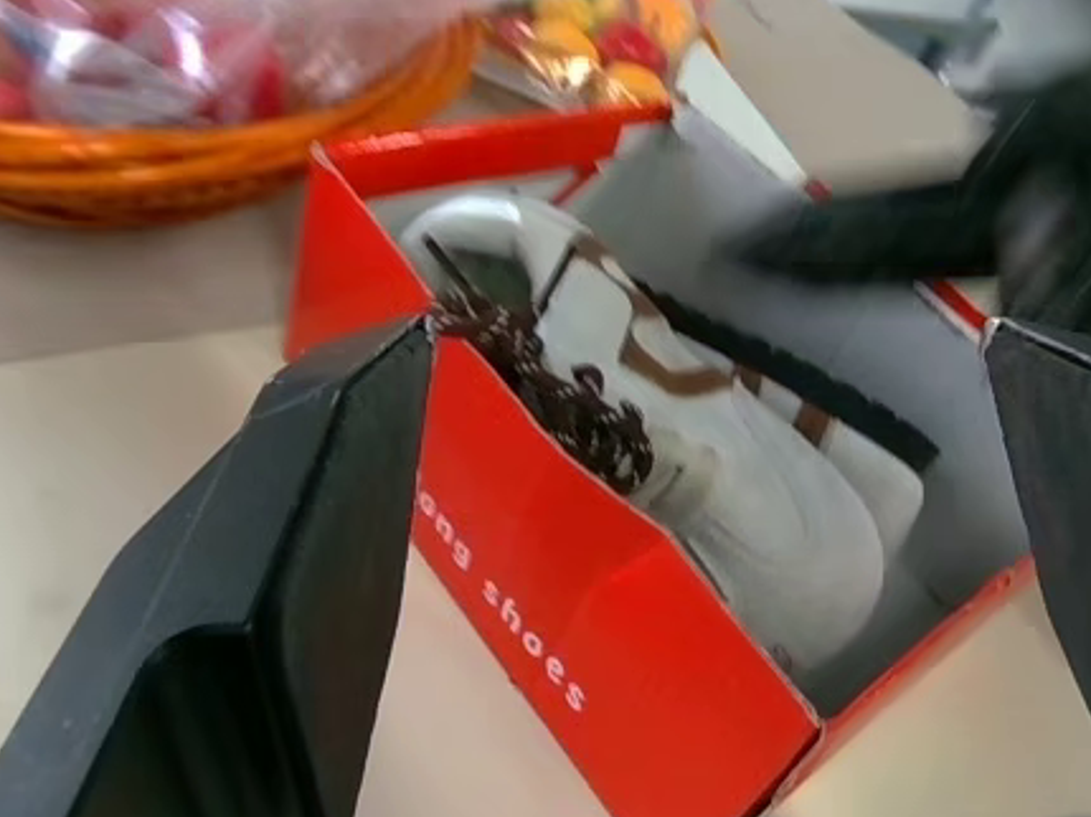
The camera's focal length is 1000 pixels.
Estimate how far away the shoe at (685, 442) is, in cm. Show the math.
Physical size: about 14.7 cm
Edge pixels: (447, 201), (864, 624)
Apparent size = sqrt((864 - 447)^2 + (624 - 201)^2) = 594 px
Depth = focal length * physical size / apparent size = 1000 * 14.7 / 594 = 24.7 cm
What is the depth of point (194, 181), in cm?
27.7
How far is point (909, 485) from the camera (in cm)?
27.1
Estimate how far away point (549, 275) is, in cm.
25.2
